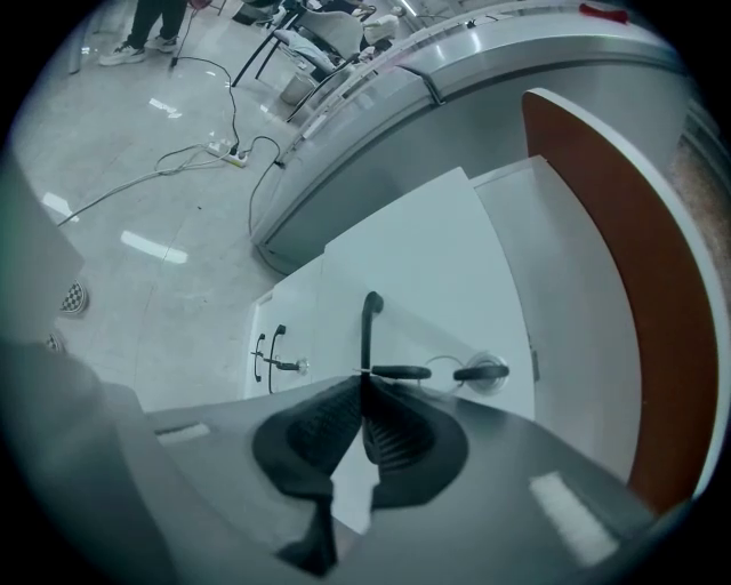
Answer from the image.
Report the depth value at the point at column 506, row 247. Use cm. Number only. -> 10
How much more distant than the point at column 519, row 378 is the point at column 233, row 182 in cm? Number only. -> 48
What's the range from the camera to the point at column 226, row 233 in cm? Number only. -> 52
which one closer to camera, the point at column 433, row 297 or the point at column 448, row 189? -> point at column 433, row 297
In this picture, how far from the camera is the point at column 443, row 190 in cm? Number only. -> 15
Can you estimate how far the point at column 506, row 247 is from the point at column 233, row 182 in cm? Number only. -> 92
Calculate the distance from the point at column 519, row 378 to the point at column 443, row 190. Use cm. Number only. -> 17
